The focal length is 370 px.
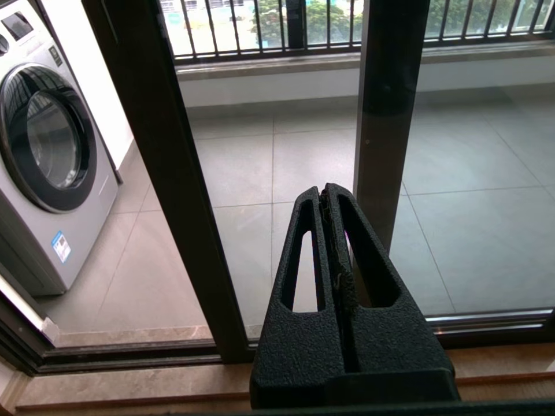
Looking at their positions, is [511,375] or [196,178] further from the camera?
[511,375]

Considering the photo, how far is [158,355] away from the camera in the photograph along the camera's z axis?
122.6 centimetres

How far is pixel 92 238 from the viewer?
5.238ft

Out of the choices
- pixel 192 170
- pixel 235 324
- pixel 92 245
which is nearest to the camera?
pixel 192 170

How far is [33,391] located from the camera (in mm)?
1166

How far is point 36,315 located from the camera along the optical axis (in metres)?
1.22

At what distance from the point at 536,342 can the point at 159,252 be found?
1.44 metres

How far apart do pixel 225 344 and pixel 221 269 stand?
350 millimetres

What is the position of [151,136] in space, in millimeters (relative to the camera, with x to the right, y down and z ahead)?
(-212, -120, 633)

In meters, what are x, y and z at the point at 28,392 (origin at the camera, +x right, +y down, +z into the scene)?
(-0.771, 0.573, 1.169)

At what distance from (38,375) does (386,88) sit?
1.34m

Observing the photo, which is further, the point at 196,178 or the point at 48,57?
the point at 48,57

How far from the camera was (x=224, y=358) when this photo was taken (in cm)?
117.4

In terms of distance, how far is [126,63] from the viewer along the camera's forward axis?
546 millimetres

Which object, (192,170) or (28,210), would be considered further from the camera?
(28,210)

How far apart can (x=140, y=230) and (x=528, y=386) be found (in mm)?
1568

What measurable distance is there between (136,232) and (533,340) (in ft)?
5.21

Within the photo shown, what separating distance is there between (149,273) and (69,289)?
308 mm

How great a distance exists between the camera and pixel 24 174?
120.3cm

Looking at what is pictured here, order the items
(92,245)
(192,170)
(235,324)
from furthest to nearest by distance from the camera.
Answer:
(92,245), (235,324), (192,170)

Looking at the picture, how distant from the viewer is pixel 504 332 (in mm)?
1107

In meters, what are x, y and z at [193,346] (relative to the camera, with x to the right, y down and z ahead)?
(-0.274, 0.454, 1.218)

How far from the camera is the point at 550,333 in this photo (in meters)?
1.12
